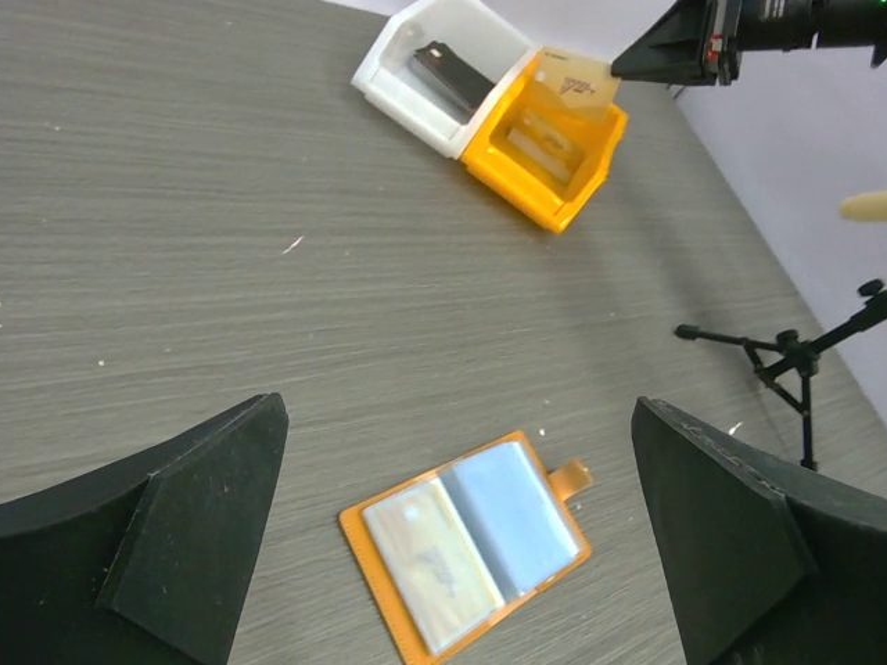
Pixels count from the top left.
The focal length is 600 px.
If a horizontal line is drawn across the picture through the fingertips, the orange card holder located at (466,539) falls below it.
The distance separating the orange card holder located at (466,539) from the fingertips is 10.3 inches.
